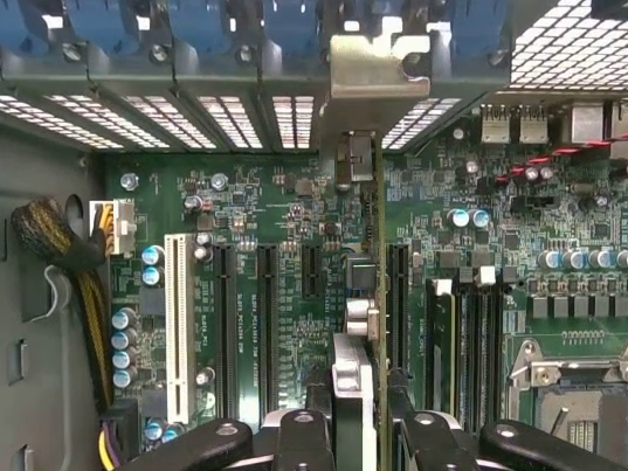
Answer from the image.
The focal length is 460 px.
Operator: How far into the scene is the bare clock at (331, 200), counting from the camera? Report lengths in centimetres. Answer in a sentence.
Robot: No bare clock in view, so I can't say.
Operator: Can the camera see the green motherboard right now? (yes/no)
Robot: Yes
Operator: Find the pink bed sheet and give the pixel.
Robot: I can't find the pink bed sheet in this picture.
